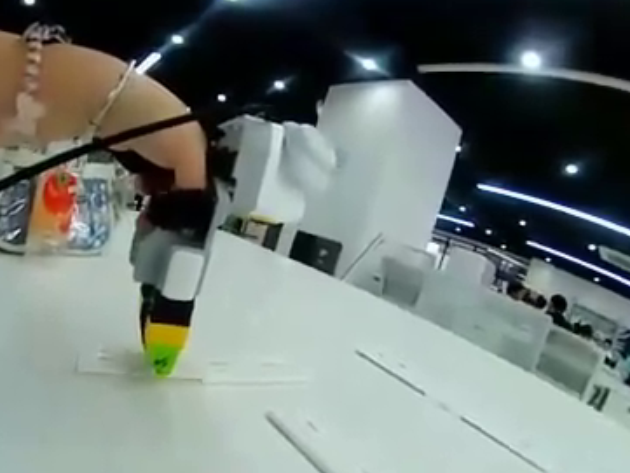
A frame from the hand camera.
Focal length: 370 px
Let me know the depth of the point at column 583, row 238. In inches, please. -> The camera is 184.2 inches from the point at column 583, row 238.
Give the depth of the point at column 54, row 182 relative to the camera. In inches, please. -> That's 15.1 inches.
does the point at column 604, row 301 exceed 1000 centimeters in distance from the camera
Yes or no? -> no
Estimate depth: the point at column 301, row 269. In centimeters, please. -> Close to 131.4 centimeters.
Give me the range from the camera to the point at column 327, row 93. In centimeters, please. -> Approximately 388.3 centimeters.
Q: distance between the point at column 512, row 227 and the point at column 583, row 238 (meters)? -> My estimate is 1.237 meters.
